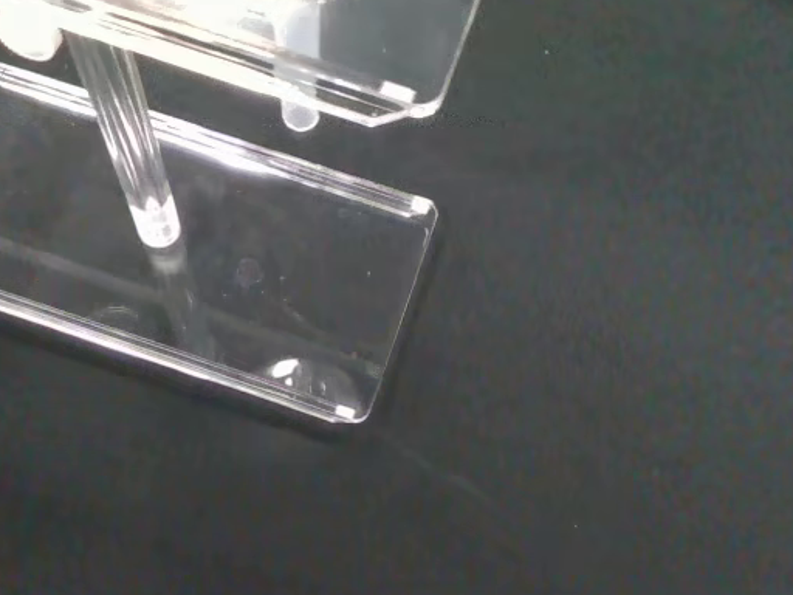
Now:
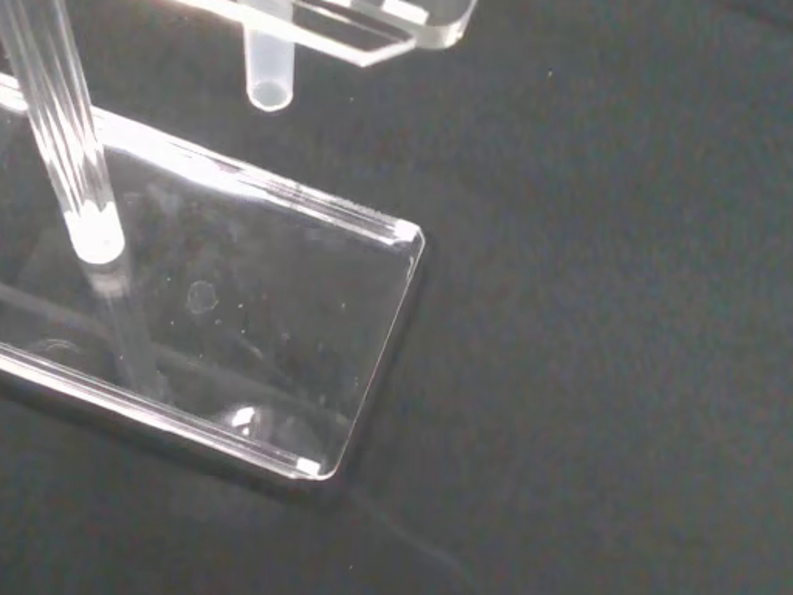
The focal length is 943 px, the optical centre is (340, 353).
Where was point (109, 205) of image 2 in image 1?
[168, 199]
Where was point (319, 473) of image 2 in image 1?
[355, 417]
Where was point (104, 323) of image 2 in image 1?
[167, 297]
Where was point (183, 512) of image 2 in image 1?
[242, 453]
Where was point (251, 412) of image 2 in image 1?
[293, 366]
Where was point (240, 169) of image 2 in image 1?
[275, 158]
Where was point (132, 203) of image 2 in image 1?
[184, 193]
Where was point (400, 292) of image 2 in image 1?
[417, 258]
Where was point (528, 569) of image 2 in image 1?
[533, 491]
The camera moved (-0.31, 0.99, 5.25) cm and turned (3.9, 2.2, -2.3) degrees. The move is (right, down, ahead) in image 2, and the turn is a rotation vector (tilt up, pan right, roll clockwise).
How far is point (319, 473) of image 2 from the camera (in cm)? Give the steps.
In image 1: (355, 417)
Lens distortion: small
Corrected for the turn = (355, 417) rotated by (-3.9, -2.2, 2.3) degrees = (315, 482)
Shift in y = 482 − 473 = 9 px, too small to triangulate
Estimated depth ≈ 29.3 cm
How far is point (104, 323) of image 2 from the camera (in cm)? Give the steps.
In image 1: (167, 297)
Lens distortion: small
Corrected for the turn = (167, 297) rotated by (-3.9, -2.2, 2.3) degrees = (131, 353)
Shift in y = 353 − 323 = 30 px
Pixels from centre = 353 − 353 = 0 px
Depth = (focal length × move down − pixels from centre × move ahead) / shift = (943 × 0.99 − 0 × 5.25) / 30 = (933.57 − 0) / 30 = 933.57 / 30 = 31.1 cm
